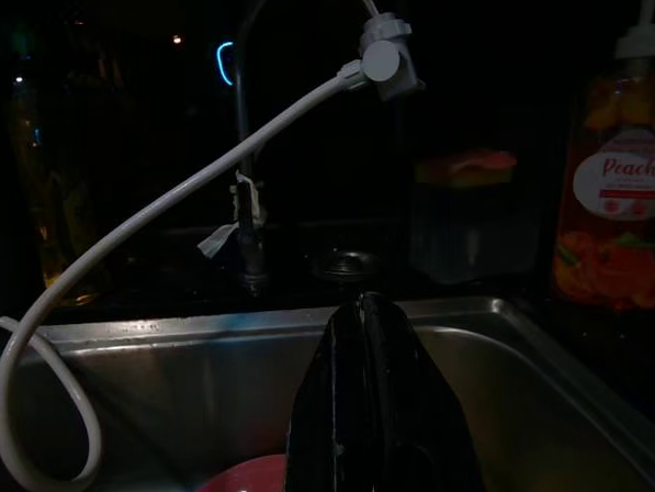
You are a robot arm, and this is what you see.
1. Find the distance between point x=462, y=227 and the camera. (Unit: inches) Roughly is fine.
18 in.
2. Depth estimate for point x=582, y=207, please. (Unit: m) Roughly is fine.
0.40 m.
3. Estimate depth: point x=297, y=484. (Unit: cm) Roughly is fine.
6 cm.
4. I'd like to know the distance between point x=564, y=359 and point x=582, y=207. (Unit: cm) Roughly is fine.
13 cm.
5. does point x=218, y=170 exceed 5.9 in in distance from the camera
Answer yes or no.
Yes.
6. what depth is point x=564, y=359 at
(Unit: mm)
370 mm.
